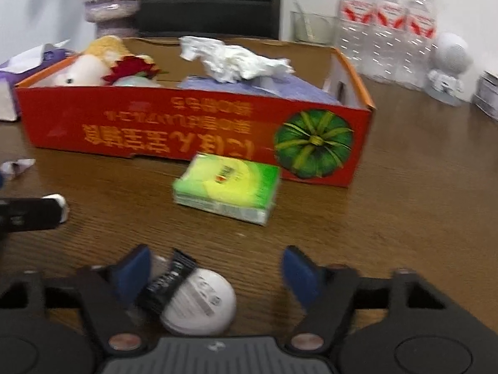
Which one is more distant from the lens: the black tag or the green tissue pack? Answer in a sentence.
From the camera's viewpoint, the farther of the black tag and the green tissue pack is the green tissue pack.
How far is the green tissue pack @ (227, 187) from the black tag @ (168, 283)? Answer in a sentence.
Going straight from the green tissue pack to the black tag covers 3.4 inches.
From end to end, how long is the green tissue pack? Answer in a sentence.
A ruler laid along the green tissue pack would read about 2.6 inches.
